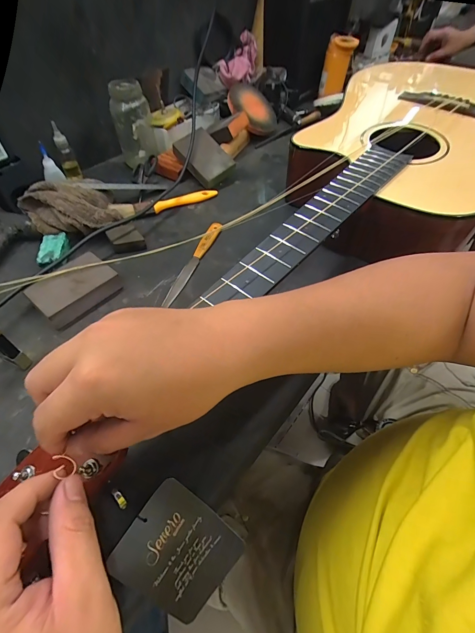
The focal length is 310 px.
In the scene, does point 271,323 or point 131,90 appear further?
point 131,90

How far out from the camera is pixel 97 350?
0.177 meters

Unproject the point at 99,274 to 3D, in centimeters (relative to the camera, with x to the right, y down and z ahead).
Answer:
(-18.1, -5.5, 40.2)

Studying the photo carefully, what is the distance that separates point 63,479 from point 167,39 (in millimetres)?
788

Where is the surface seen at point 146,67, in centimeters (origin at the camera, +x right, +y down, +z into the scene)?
(-17.6, -48.1, 59.5)

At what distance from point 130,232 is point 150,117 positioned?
28.2cm

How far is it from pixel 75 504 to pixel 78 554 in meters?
0.027

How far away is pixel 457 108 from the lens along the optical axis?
0.467 meters

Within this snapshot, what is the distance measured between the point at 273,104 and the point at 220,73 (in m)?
0.136

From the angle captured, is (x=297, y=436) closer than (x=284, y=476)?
No

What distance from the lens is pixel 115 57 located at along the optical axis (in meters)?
0.544

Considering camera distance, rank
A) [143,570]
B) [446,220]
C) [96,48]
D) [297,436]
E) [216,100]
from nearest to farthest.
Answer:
[143,570] < [446,220] < [96,48] < [216,100] < [297,436]

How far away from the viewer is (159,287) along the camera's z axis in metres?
0.426

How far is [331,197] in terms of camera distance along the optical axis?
0.382 meters

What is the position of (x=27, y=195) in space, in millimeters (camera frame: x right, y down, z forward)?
(-314, -181, 459)

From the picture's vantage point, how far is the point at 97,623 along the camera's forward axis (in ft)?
0.517

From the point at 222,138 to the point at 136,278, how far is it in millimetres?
383

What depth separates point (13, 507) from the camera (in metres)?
0.167

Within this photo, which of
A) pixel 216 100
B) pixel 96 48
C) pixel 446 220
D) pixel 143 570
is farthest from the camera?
pixel 216 100

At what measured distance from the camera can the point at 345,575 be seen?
0.865ft

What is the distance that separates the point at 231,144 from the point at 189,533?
2.148 feet

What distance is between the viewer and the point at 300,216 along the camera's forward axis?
1.179ft
